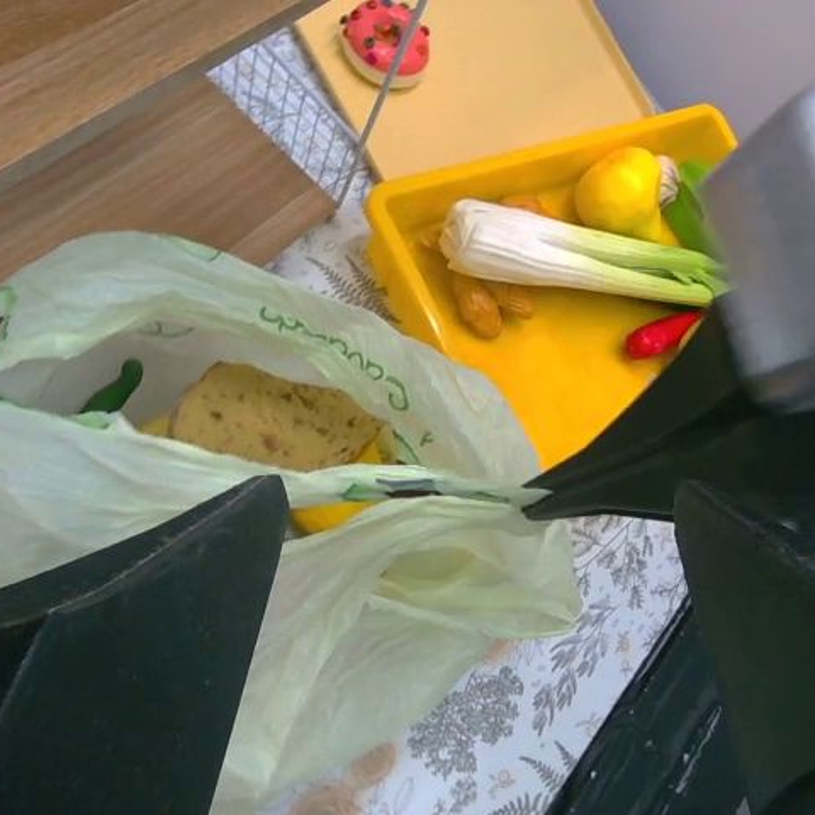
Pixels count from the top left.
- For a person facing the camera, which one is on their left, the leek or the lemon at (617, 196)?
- the lemon
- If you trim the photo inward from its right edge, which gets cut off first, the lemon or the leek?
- the lemon
